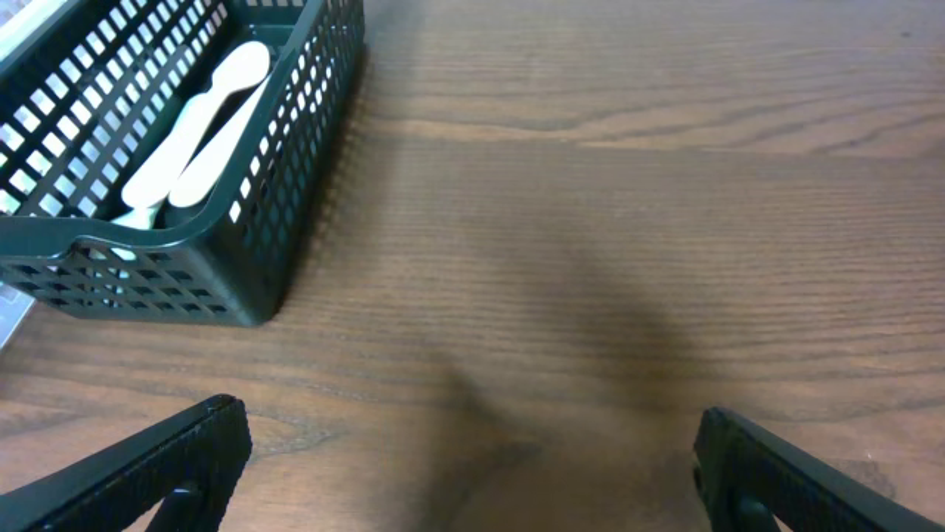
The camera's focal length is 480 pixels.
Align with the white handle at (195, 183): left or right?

left

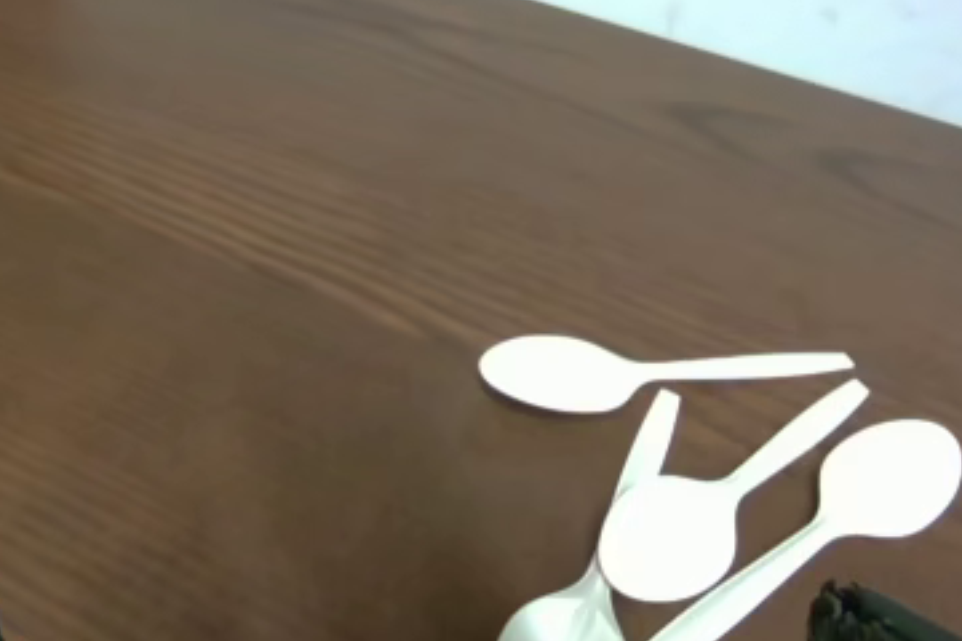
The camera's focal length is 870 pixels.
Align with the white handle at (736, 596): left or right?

right

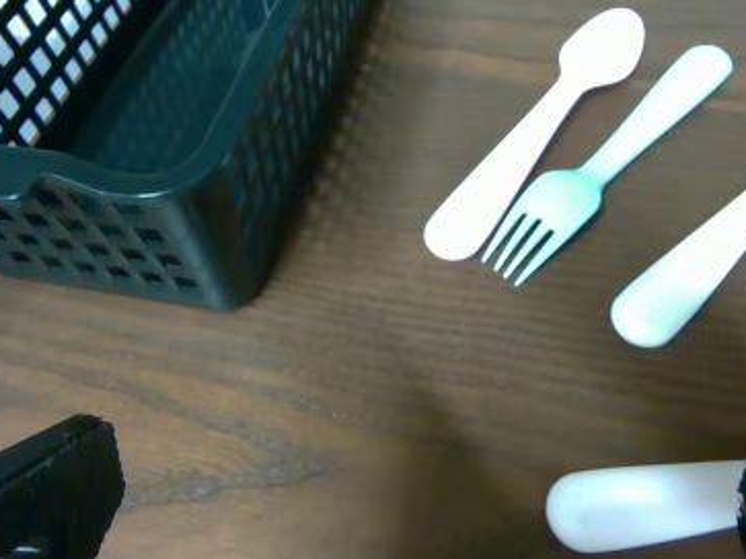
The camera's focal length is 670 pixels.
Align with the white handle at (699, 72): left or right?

right

